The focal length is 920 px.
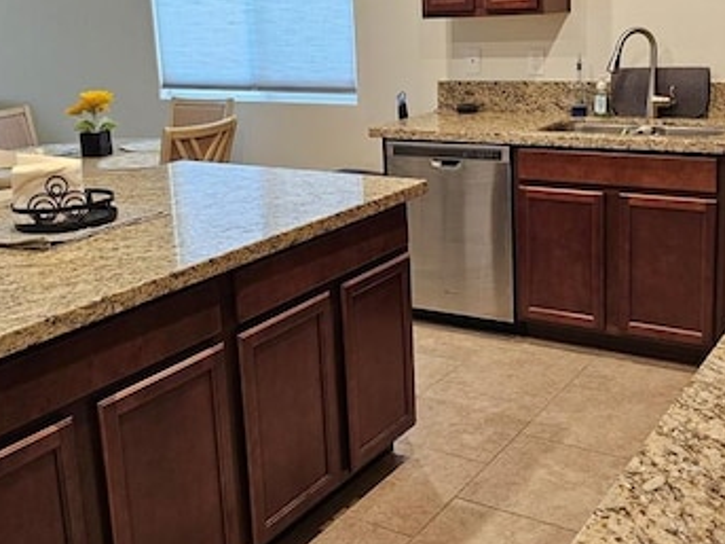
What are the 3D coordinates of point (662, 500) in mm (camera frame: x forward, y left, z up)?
(934, -301, -227)

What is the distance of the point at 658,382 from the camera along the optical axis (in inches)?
135

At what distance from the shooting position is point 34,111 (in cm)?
620

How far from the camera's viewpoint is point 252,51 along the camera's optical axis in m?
5.14

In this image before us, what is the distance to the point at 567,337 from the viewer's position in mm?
3823

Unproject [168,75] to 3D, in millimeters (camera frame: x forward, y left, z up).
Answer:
(5497, 1167, 1184)

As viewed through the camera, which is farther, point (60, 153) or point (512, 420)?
point (60, 153)

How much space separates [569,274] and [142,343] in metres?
2.15

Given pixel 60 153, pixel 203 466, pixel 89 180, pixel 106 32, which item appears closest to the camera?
pixel 203 466

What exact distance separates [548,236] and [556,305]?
0.96 ft

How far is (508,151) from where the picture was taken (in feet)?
11.9

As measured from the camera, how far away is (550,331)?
12.6ft

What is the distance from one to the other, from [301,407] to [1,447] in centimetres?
89

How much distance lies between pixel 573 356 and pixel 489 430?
2.39ft

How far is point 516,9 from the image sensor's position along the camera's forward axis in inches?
149

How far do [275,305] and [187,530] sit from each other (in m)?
0.54

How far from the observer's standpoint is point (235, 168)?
306 cm

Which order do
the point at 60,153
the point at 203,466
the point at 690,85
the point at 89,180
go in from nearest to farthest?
the point at 203,466 < the point at 89,180 < the point at 690,85 < the point at 60,153

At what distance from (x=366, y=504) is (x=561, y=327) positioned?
1382 mm

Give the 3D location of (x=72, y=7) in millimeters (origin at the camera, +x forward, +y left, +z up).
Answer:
(5766, 1828, 1672)

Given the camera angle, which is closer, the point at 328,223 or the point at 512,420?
the point at 328,223

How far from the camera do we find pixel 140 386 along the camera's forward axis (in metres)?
1.93

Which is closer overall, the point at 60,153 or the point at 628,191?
the point at 628,191
